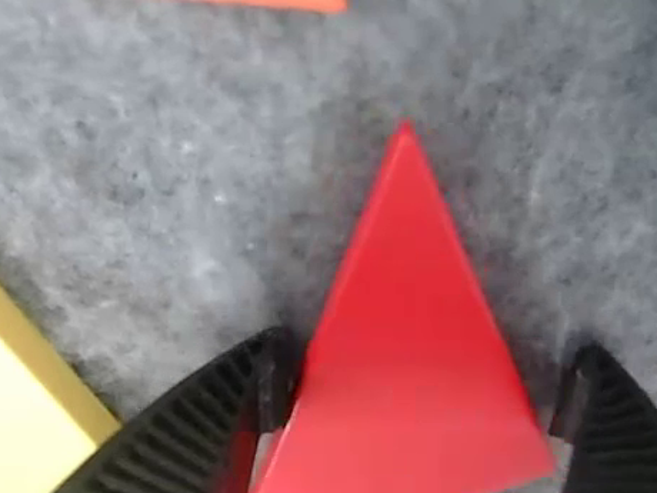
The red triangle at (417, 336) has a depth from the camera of 11 cm.
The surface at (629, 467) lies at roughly 9 cm from the camera.
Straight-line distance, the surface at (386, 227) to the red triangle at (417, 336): 2 cm.
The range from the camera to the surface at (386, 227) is 10 cm.
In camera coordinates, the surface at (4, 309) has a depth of 11 cm.
